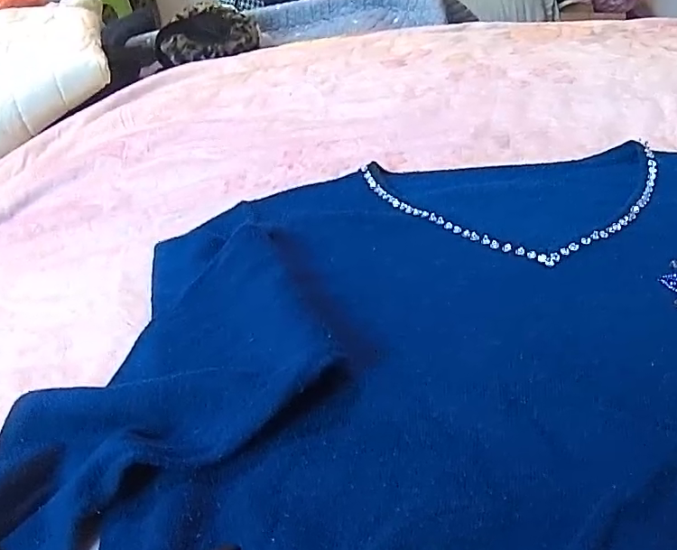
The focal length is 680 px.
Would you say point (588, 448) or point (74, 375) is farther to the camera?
point (74, 375)

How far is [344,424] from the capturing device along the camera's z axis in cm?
28.3

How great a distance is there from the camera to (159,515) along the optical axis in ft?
0.833

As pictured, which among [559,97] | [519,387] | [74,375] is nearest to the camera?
[519,387]

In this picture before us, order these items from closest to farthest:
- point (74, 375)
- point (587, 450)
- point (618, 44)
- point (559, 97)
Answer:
1. point (587, 450)
2. point (74, 375)
3. point (559, 97)
4. point (618, 44)

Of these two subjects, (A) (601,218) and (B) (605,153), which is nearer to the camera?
(A) (601,218)

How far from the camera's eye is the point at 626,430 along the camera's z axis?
243mm

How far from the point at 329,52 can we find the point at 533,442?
0.644 metres

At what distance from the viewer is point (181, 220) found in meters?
0.487

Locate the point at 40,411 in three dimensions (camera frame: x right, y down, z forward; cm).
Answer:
(-15.0, 6.0, 30.7)

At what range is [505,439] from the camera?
25.6 centimetres

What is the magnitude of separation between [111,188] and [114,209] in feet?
0.159

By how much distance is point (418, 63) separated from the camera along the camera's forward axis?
27.39 inches

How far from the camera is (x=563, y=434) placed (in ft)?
0.818

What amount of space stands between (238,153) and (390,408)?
347 mm

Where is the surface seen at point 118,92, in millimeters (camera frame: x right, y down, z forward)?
(-290, -241, 826)

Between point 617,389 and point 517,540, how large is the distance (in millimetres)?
86

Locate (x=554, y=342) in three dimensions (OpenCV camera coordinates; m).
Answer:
(0.098, 0.030, 0.296)

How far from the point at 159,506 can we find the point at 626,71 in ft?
1.846

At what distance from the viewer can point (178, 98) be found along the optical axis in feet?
2.477

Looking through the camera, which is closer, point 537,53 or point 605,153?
point 605,153

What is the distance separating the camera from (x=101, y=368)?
1.185ft

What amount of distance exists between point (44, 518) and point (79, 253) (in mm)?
261
